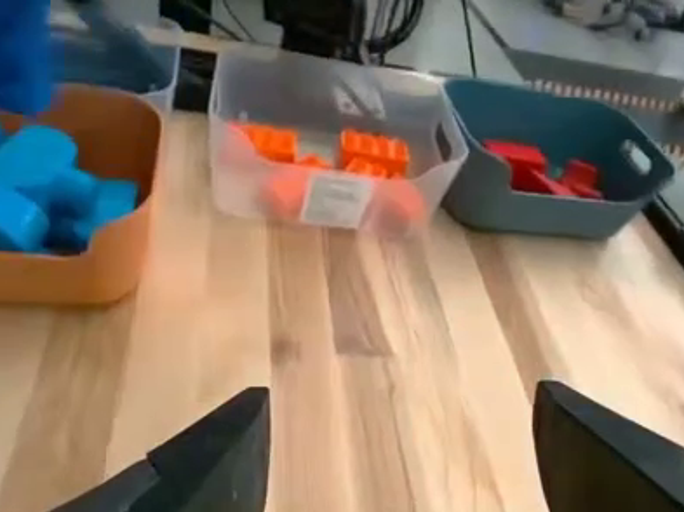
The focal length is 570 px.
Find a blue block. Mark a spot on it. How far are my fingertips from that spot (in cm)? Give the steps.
Where the fingertips would meet: at (394, 413), depth ≈ 10.9 cm
Blue block: at (6, 225), depth ≈ 30.7 cm
Ahead = object depth - fingertip depth = 30.7 - 10.9 = 19.8 cm
Right of the fingertips ≈ -19.3 cm
Down from the fingertips ≈ -6.8 cm
Total distance = √(ahead² + right² + down²) = √(19.8² + (-19.3)² + (-6.8)²) = 28.5 cm
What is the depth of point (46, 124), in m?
0.39
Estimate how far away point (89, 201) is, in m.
0.36
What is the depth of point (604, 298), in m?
0.48
